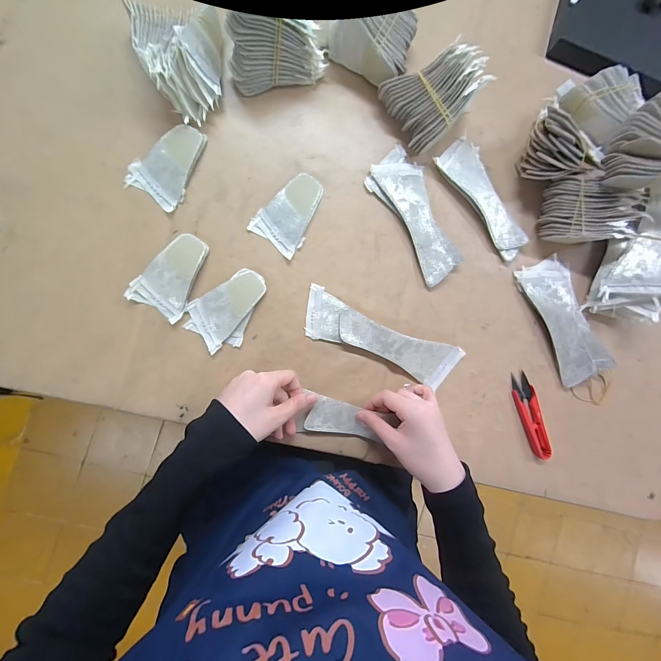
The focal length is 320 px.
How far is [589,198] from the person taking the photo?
0.394 meters

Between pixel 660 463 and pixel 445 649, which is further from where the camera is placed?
pixel 660 463

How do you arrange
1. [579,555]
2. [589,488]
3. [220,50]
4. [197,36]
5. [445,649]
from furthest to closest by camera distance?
[579,555], [589,488], [220,50], [197,36], [445,649]

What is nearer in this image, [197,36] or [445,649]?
[445,649]

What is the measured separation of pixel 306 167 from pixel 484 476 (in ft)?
1.493

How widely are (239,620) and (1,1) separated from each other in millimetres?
633

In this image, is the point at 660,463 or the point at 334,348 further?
the point at 660,463

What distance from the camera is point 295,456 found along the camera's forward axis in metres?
0.393

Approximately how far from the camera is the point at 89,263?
35.0 cm

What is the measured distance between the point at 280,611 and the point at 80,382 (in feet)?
1.008

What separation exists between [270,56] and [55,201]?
0.934 ft

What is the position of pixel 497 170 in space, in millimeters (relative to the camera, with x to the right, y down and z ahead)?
(228, -218, 431)

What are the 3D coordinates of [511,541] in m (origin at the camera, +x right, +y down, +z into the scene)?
(0.689, 0.802, 1.199)

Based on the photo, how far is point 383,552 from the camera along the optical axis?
0.846 ft

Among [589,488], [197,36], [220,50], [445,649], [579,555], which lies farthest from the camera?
[579,555]

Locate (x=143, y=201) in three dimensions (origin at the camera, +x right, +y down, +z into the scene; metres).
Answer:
(-0.214, -0.148, 0.361)

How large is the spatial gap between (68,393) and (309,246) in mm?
312

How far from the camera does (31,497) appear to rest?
956 millimetres

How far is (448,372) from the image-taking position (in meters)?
0.409

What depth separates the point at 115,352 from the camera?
1.159 ft

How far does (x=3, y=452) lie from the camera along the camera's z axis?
924mm

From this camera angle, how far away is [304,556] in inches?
9.61

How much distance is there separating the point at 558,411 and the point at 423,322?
0.754 ft
